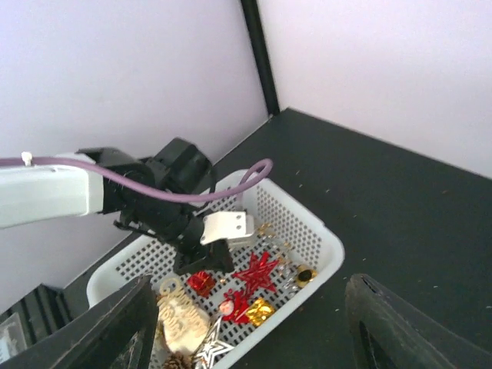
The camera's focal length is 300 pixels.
* **jaw tips to the white basket located at (x=318, y=249) forward along the tool axis:** 299 mm.
* **the white basket located at (x=318, y=249) left/right of gripper:** Right.
